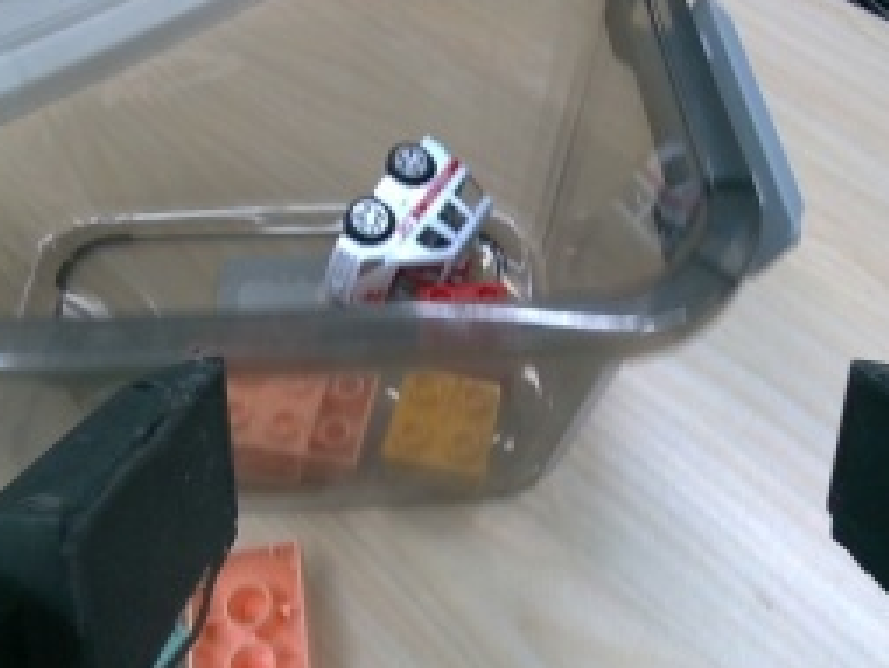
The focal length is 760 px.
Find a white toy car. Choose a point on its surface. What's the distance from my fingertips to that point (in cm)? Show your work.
Where the fingertips would meet: at (524, 390), depth: about 11.2 cm
White toy car: at (411, 225), depth: about 25.3 cm
Forward = object depth - fingertip depth = 25.3 - 11.2 = 14.1 cm
Right of the fingertips: about -2.6 cm
Down from the fingertips: about -4.6 cm
Straight-line distance = sqrt(forward^2 + right^2 + down^2) = sqrt(14.1^2 + (-2.6)^2 + (-4.6)^2) = 15.1 cm
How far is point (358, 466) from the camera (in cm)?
22.3
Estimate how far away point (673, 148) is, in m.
0.17
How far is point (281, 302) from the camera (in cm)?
28.5
